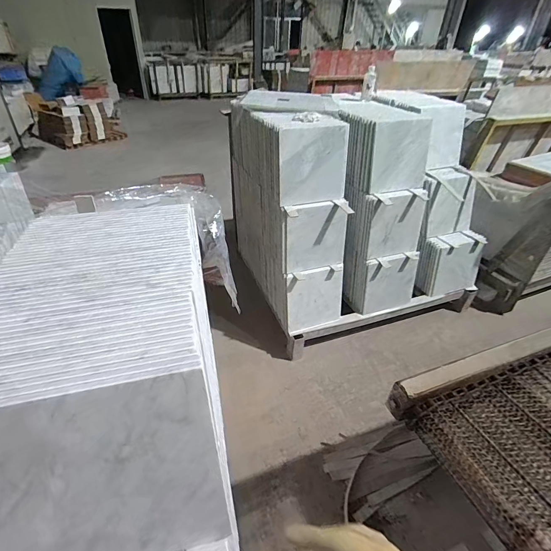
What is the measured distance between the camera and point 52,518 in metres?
0.358

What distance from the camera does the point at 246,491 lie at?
1178mm

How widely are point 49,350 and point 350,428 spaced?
4.396ft

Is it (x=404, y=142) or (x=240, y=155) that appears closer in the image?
(x=404, y=142)

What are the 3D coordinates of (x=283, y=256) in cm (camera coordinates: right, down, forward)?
(3.1, -8.6, 148.1)

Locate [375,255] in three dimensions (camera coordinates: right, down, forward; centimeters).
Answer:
(48.4, -9.7, 162.2)

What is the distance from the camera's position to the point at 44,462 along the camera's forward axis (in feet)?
1.080

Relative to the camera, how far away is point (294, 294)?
4.995 feet

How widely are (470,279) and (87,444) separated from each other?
6.811ft

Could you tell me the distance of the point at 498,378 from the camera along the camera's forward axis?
2.541ft

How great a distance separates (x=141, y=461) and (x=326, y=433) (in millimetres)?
1181

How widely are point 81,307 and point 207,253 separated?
2.238 feet

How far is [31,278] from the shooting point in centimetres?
46.7

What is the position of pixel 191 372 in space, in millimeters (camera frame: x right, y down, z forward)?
(-91, 104, 342)

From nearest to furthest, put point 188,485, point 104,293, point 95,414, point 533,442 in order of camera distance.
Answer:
point 95,414 < point 188,485 < point 104,293 < point 533,442

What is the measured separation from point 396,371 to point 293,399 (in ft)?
1.993

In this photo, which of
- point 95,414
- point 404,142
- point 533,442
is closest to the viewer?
point 95,414

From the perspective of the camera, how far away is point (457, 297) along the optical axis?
1.922 meters

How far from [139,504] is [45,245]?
436 millimetres

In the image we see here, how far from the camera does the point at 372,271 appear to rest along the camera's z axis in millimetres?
1645

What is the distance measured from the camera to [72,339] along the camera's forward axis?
36.9 cm

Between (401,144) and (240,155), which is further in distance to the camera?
(240,155)
